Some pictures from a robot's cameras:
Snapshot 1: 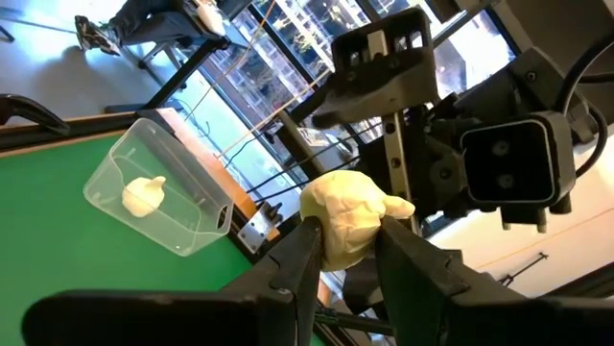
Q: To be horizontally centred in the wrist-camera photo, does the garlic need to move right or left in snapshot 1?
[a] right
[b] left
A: [a]
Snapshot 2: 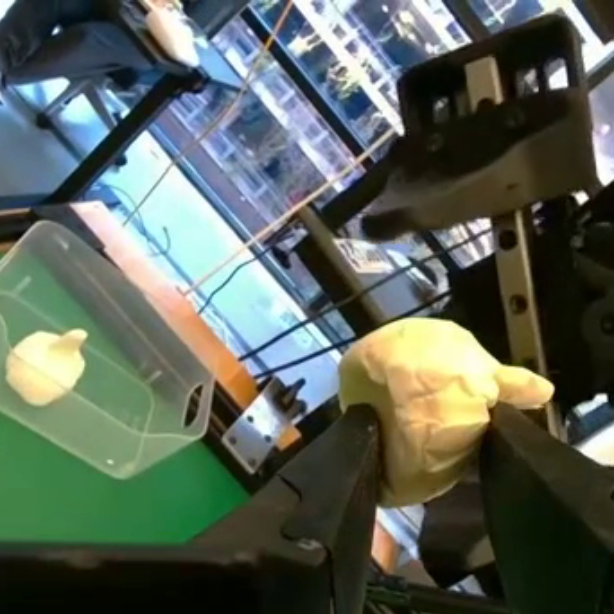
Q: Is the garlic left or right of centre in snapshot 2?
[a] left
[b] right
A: [a]
